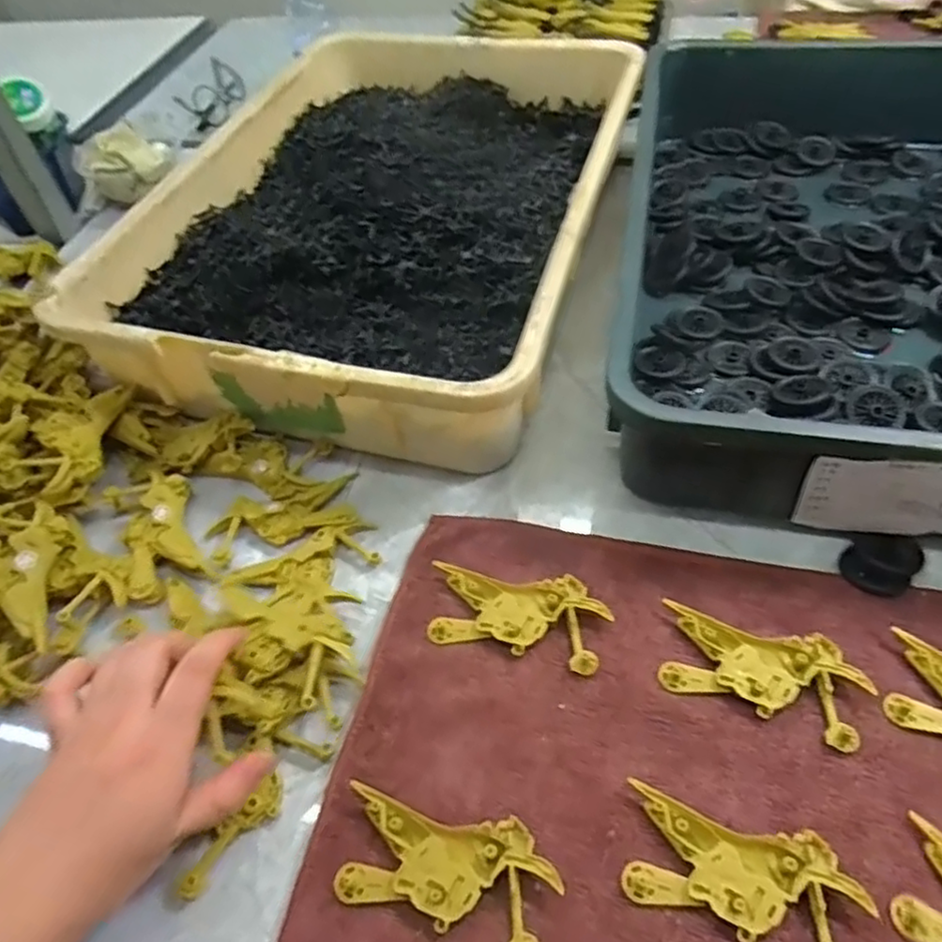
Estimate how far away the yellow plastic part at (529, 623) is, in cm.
39.4
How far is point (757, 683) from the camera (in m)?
0.357
